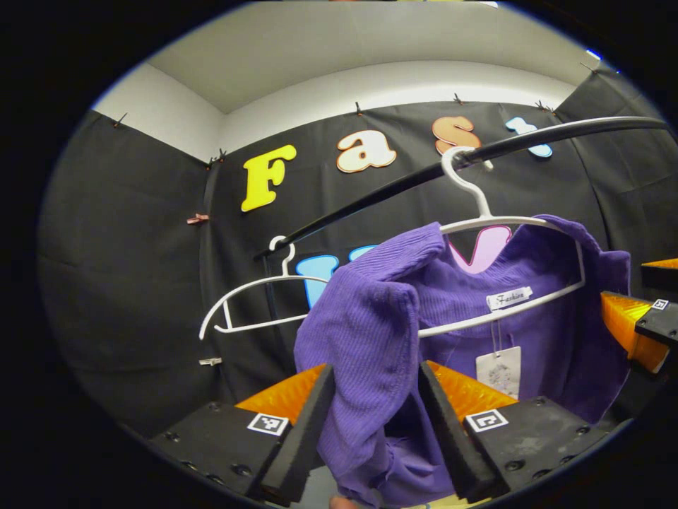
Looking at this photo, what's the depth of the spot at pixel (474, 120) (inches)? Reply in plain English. Seen from the camera, the spot at pixel (474, 120) lies at a depth of 27.7 in.
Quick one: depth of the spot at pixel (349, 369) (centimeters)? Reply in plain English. From the viewpoint of this photo, the spot at pixel (349, 369) is 12.9 cm away.
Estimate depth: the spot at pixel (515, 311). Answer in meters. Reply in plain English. The spot at pixel (515, 311) appears at a camera distance of 0.170 m.
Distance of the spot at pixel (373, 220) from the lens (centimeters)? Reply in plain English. The estimated depth of the spot at pixel (373, 220) from the camera is 74.7 cm.
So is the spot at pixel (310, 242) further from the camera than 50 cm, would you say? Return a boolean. True
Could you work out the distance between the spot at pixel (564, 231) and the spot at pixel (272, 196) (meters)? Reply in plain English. Between the spot at pixel (564, 231) and the spot at pixel (272, 196), the distance is 0.936 m.
